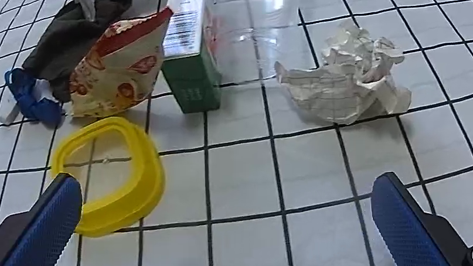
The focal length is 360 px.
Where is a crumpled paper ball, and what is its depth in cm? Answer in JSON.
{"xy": [348, 73], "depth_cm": 18.2}
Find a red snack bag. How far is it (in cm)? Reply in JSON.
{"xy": [119, 67], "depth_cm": 17.9}
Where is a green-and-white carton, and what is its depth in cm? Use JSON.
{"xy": [193, 38], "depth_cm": 20.2}
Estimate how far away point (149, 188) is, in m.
0.189
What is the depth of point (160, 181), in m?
0.197
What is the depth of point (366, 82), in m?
0.178
